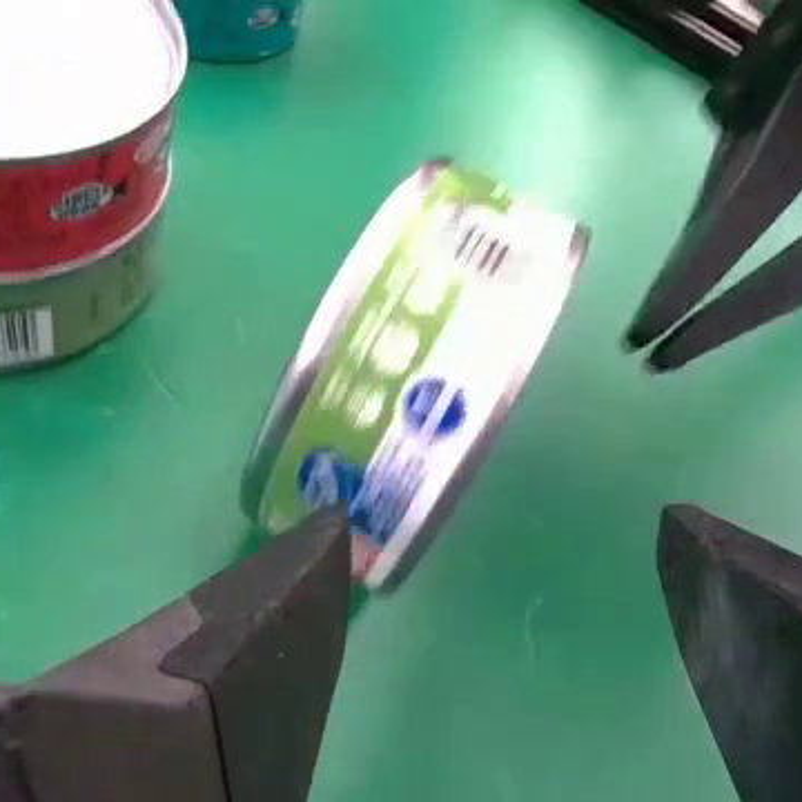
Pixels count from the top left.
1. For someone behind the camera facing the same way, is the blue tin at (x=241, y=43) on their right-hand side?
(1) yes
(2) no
2
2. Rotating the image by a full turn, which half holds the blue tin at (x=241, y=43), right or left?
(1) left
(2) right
1
